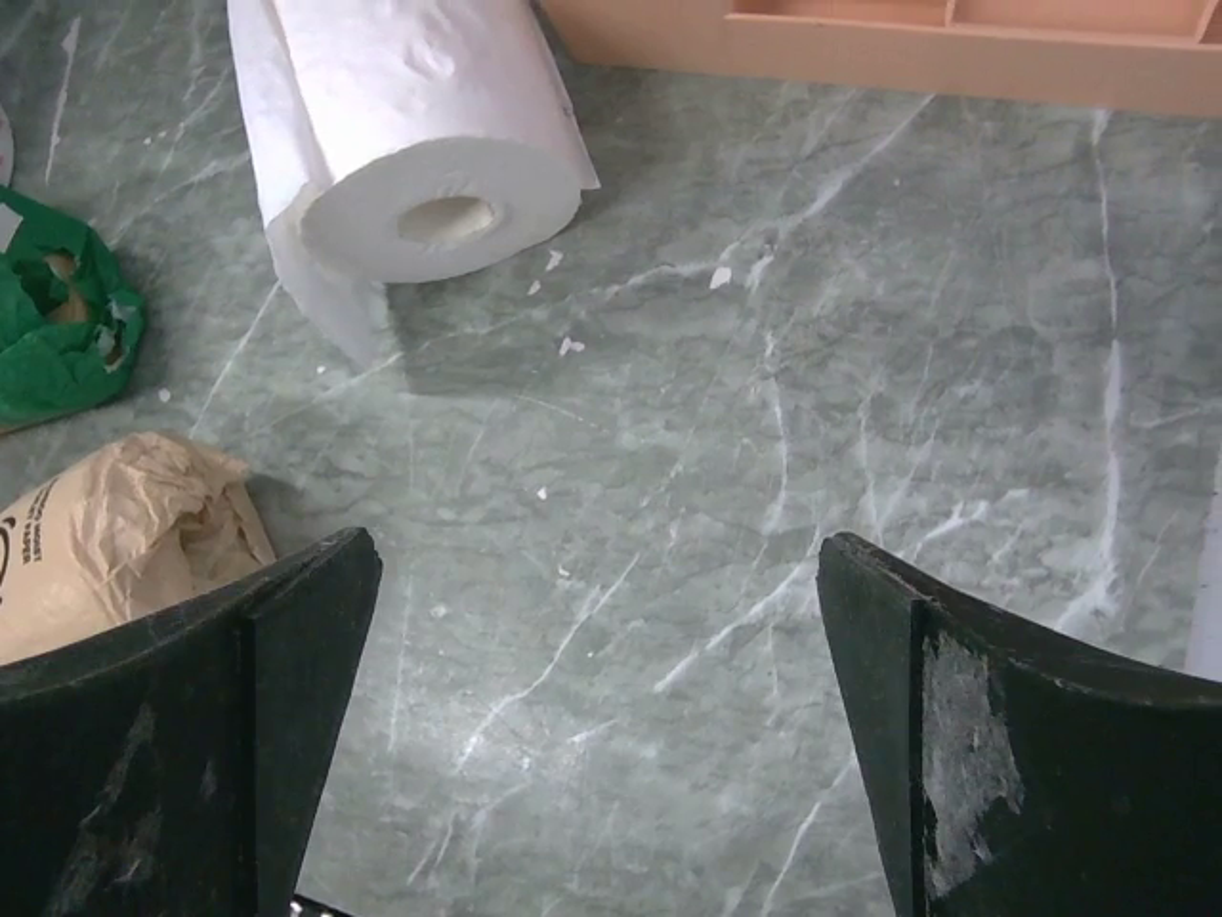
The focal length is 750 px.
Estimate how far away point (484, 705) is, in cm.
33.9
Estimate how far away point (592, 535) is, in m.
0.332
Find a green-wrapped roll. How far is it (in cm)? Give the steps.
Location: (69, 314)
Opposite edges: (72, 218), (72, 411)
Size in pixels = 411 - 218 = 193 px
Actual size ~ 10.1 cm
Depth = focal length * actual size / size in pixels = 750 * 10.1 / 193 = 39.2 cm
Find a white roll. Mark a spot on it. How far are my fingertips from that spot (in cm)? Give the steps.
Where the fingertips would meet: pixel (609, 538), depth ~ 14.9 cm
White roll: pixel (417, 151), depth ~ 25.2 cm
Forward = object depth - fingertip depth = 25.2 - 14.9 = 10.3 cm
Right of the fingertips ~ -6.7 cm
Down from the fingertips ~ -11.8 cm
Total distance = sqrt(forward**2 + right**2 + down**2) = sqrt(10.3**2 + (-6.7)**2 + (-11.8)**2) = 17.0 cm
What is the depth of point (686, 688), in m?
0.316
